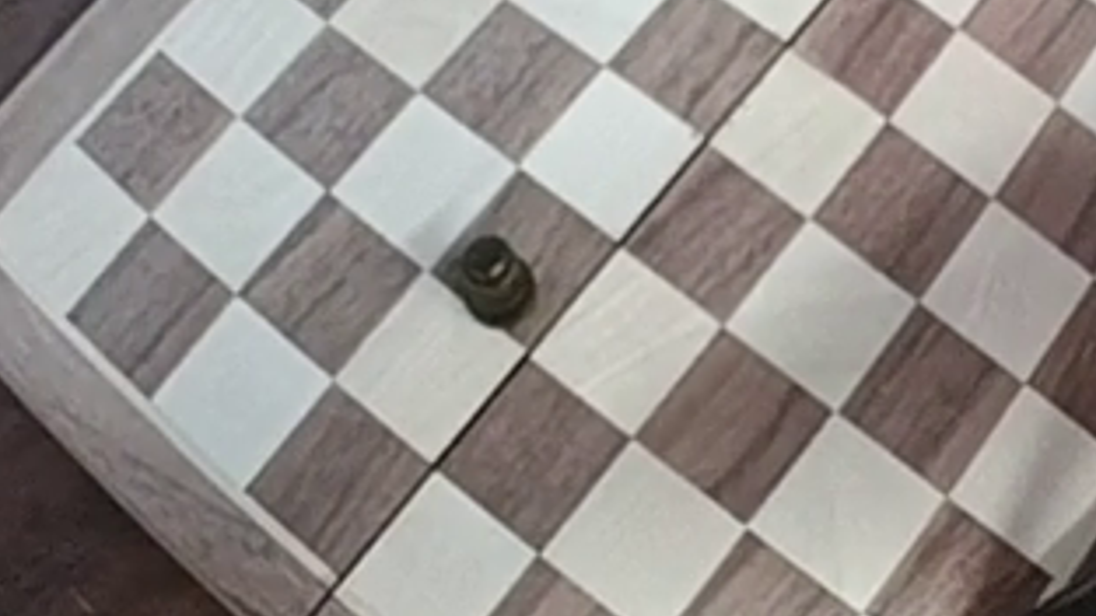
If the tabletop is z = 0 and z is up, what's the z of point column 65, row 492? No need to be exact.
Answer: 0cm.
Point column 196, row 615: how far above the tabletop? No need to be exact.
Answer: 0cm.
